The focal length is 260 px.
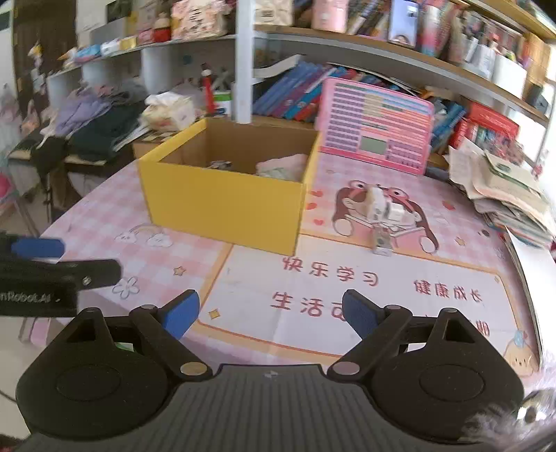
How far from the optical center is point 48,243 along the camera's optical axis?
6.59 inches

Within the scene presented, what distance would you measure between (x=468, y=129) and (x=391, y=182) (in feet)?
1.331

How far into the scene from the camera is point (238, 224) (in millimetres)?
354

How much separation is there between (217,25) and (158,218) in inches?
22.42

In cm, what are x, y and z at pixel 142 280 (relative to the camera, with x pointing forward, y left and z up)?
(31.7, 17.2, -6.7)

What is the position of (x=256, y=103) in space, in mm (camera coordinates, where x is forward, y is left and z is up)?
(746, 40, 400)

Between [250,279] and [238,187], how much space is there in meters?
0.118

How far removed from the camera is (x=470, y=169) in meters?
0.504

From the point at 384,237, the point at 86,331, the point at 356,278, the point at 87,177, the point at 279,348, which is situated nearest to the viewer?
the point at 86,331

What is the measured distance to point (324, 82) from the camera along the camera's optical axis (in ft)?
2.016

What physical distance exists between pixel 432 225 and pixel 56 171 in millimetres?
1020

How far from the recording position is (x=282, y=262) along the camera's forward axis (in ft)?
1.179

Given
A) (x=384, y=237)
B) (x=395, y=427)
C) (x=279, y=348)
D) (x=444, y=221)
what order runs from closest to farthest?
1. (x=395, y=427)
2. (x=279, y=348)
3. (x=384, y=237)
4. (x=444, y=221)

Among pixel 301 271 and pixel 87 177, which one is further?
pixel 87 177

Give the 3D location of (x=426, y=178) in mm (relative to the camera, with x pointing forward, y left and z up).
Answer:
(616, -436, 147)

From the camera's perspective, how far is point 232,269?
344 millimetres

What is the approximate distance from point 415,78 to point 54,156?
118.6 centimetres

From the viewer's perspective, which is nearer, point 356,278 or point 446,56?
point 356,278

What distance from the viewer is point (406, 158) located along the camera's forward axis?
61.3 centimetres

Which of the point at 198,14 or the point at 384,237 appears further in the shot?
the point at 198,14

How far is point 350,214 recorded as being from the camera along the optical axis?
0.457m

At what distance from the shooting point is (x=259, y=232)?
0.353 m

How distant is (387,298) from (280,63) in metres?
0.639
